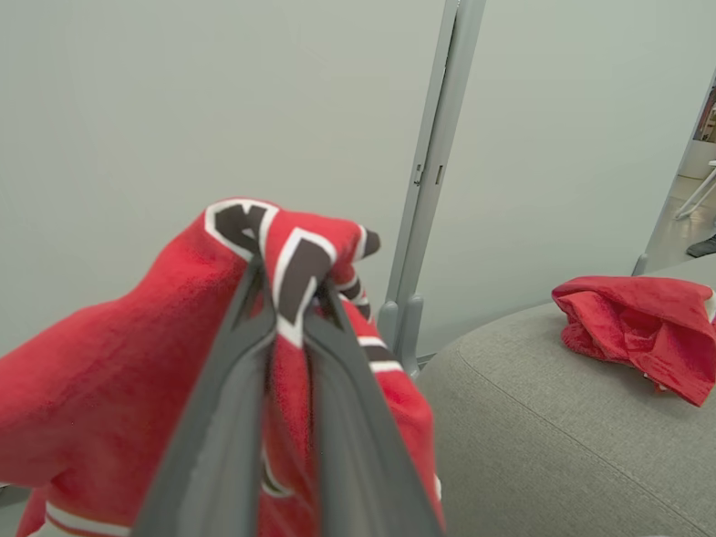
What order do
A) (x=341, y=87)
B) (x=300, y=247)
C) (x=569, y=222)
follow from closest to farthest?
(x=300, y=247)
(x=341, y=87)
(x=569, y=222)

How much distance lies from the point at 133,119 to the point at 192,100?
0.07m

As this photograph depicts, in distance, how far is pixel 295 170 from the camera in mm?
623

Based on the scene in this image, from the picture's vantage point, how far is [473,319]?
1074mm

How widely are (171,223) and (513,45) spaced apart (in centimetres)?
64.9

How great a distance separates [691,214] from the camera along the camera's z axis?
372.0cm

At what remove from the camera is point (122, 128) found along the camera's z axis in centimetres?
45.3

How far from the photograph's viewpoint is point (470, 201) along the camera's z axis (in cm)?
89.3

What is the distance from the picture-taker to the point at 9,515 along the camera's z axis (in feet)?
1.79

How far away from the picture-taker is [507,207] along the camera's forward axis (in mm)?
974

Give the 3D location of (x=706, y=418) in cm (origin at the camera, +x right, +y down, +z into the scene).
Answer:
(33.4, 14.4, 49.1)

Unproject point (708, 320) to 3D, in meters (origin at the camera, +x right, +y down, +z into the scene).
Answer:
(0.328, 0.048, 0.477)

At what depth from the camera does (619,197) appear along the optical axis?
1.25m

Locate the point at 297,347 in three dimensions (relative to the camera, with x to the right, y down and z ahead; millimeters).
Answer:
(-10, 14, 77)

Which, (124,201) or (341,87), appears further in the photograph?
(341,87)

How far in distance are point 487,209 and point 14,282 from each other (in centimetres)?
82.0

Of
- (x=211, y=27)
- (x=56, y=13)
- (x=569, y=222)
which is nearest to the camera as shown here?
(x=56, y=13)

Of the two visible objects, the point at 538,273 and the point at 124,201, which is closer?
the point at 124,201

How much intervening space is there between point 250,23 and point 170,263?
0.50 m

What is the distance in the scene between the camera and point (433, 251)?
890 millimetres

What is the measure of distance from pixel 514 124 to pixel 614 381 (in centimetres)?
52.2

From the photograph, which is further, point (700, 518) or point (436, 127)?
point (436, 127)

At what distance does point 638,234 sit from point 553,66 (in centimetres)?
74.9
